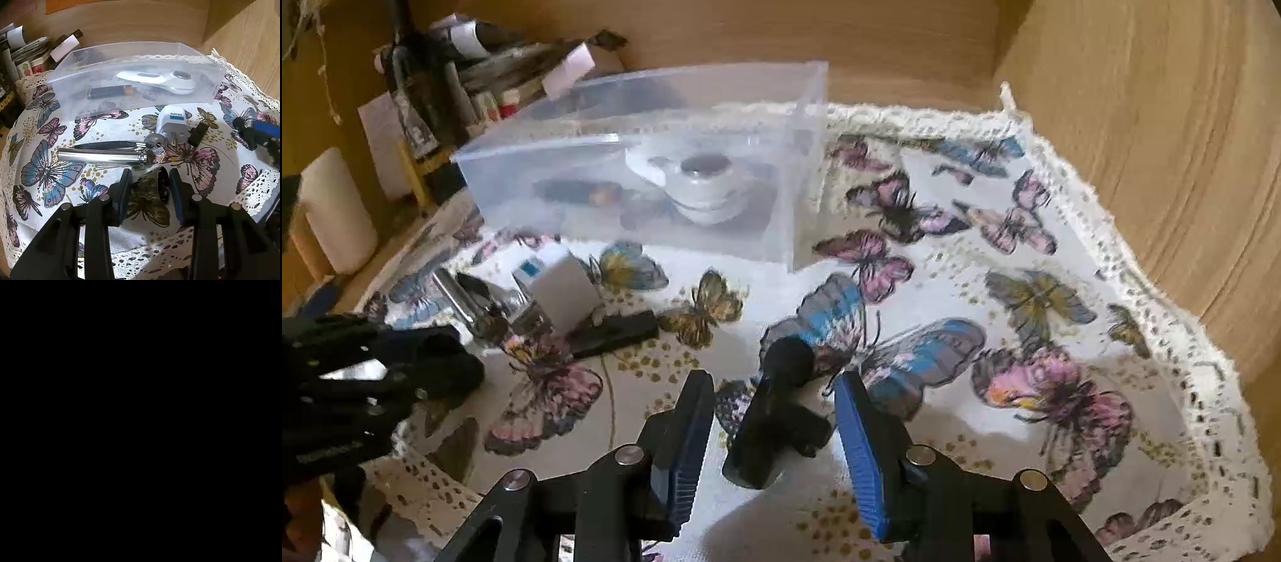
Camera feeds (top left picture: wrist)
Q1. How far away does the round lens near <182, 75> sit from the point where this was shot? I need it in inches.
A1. 6.2 inches

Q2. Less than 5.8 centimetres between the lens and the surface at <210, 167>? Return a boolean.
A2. False

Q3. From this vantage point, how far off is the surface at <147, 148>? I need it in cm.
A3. 13.7 centimetres

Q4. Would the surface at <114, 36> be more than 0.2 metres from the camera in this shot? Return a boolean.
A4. True

